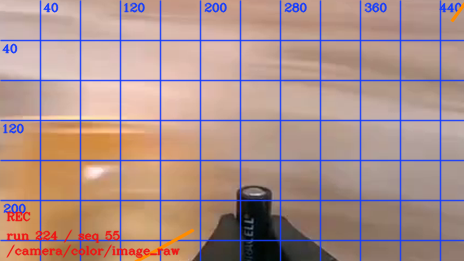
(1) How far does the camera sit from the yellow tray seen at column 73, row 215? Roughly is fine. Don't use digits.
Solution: twenty-four centimetres
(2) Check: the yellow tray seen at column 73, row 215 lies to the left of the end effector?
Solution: yes
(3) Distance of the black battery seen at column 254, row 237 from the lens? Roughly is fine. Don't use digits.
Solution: ten centimetres
